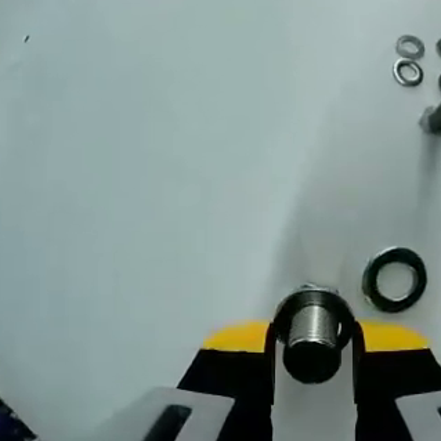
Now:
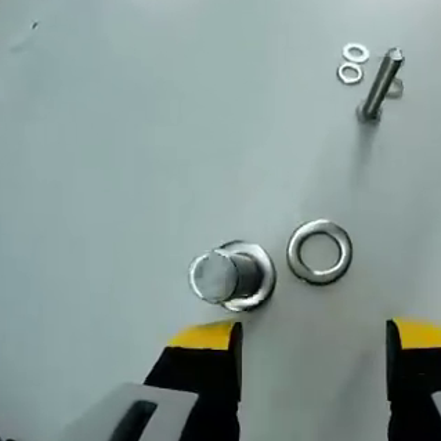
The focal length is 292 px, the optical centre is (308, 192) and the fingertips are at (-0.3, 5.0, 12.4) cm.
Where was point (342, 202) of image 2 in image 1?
[413, 225]
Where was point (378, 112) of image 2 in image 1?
out of view
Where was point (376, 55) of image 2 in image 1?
[432, 51]
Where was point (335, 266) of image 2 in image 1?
[410, 291]
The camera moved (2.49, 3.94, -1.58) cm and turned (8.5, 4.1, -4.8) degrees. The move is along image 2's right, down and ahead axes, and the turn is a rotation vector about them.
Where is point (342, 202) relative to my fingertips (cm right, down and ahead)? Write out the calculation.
Same point in image 1: (413, 225)
Lens distortion: small
Corrected for the turn = (413, 225) rotated by (-8.5, -4.1, 4.8) degrees = (388, 277)
Shift in y = 277 − 202 = 75 px
Pixels from centre = 277 − 192 = 85 px
Depth = (focal length × move down − pixels from centre × move ahead) / shift = (292 × 3.94 − 85 × (-1.58)) / 75 = (1150.48 − (-134.3)) / 75 = 1284.78 / 75 = 17.1 cm
Right of the camera = (x − centre x) × depth / focal length = (342 − 308) × 17.1 / 292 = 2.0 cm
Down from the camera = (y − centre y) × depth / focal length = (202 − 192) × 17.1 / 292 = 0.6 cm
Offset = (right, down, depth) − fingertips = (2.0, 0.6, 17.1) − (-0.3, 5.0, 12.4) = (2.3, -4.4, 4.7) cm
Between the fingers? no
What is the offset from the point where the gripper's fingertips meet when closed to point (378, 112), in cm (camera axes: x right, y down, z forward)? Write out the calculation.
Same point in image 1: out of view, so can't triangulate
Depth ≈ 17.6 cm
Right of the camera ≈ 4.4 cm
Down from the camera ≈ -5.0 cm
Offset = (right, down, depth) − fingertips = (4.4, -5.0, 17.6) − (-0.3, 5.0, 12.4) = (4.7, -10.0, 5.2) cm
Between the fingers? no
